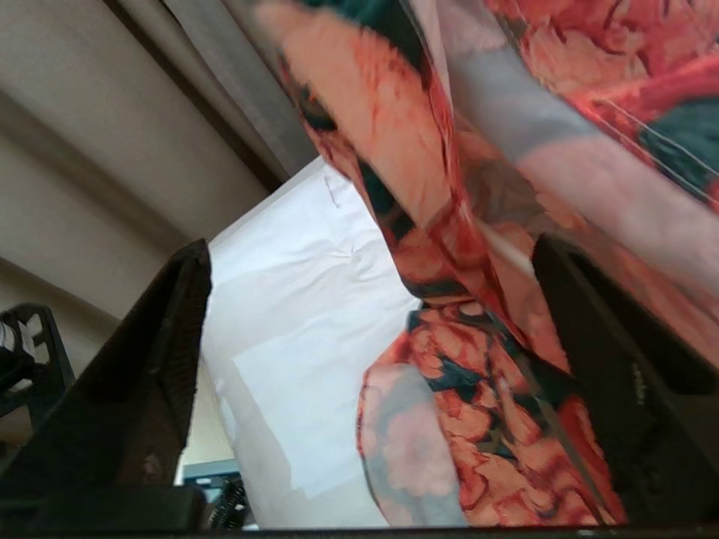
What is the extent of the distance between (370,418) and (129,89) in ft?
2.793

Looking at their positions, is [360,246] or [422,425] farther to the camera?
[360,246]

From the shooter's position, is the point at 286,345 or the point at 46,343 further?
the point at 286,345

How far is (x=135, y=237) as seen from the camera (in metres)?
1.117

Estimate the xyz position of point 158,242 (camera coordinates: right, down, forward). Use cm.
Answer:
(-50.1, -6.8, 116.9)

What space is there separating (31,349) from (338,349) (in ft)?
1.266

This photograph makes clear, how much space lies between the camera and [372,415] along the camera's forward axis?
616mm

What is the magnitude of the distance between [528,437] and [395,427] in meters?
0.157

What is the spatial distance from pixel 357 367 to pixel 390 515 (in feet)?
0.603

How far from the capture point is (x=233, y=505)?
1020mm

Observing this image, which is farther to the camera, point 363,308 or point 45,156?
point 45,156

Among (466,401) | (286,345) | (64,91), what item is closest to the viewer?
(466,401)

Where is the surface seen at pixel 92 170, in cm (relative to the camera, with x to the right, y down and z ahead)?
(-56.6, -21.0, 98.7)

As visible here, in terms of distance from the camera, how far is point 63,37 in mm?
846

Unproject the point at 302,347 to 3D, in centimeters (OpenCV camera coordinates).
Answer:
(-8.5, 11.3, 69.5)

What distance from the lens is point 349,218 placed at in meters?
0.758

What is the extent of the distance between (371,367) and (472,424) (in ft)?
0.492

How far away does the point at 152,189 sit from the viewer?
1.106 metres

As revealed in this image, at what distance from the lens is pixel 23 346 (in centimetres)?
56.2

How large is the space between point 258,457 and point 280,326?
189 mm

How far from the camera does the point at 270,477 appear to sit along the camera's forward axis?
644 mm

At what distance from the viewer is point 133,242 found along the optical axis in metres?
1.117

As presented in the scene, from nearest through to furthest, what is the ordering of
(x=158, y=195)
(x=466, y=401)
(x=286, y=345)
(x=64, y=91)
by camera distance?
(x=466, y=401)
(x=286, y=345)
(x=64, y=91)
(x=158, y=195)
